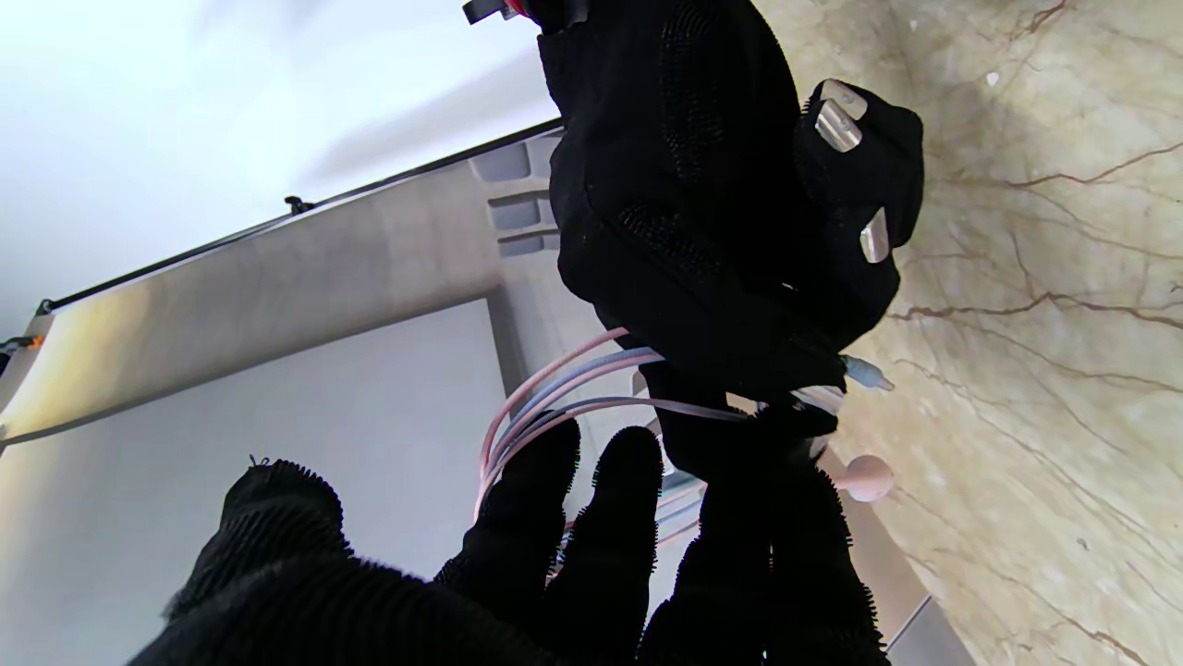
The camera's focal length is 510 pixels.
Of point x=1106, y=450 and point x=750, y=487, point x=1106, y=450 is lower.
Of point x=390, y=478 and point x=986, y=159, point x=390, y=478 is higher.
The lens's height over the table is 8 in.
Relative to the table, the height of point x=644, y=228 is 7 in.
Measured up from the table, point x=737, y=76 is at 5 in.
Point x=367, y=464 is 19 in above the table.
